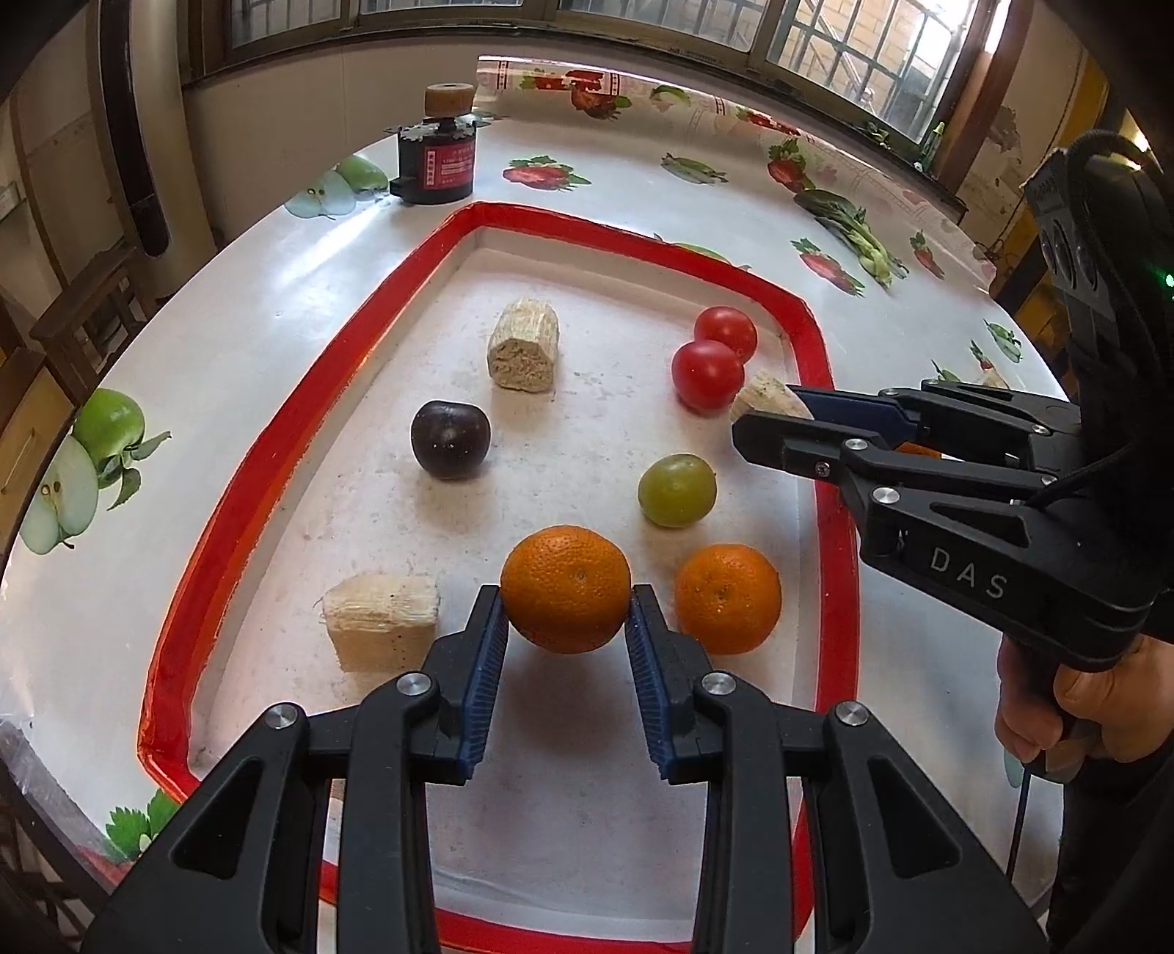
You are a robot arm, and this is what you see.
- I want the one farther from the camera, the red-rimmed tray near (x=470, y=221) or the orange near (x=566, y=588).
- The red-rimmed tray.
- What distance separates the green grape near (x=677, y=490) from the camera, in millimeters?
- 147 millimetres.
- Which is nearest the camera out of the fruit-patterned bench near (x=243, y=323) and the dark plum near (x=450, y=439)?
- The dark plum.
- What's the dark plum near (x=450, y=439)'s width, in millimeters?
- 27 millimetres.
